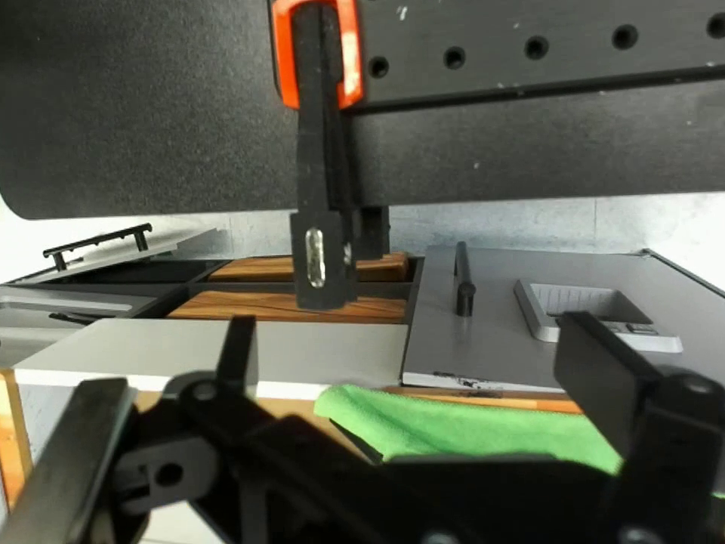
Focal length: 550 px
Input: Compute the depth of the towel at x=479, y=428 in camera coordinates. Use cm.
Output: 38.7 cm
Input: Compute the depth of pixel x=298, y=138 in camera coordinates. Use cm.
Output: 17.4 cm
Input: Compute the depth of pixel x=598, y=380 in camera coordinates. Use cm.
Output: 14.4 cm
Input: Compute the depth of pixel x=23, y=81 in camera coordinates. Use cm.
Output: 23.7 cm
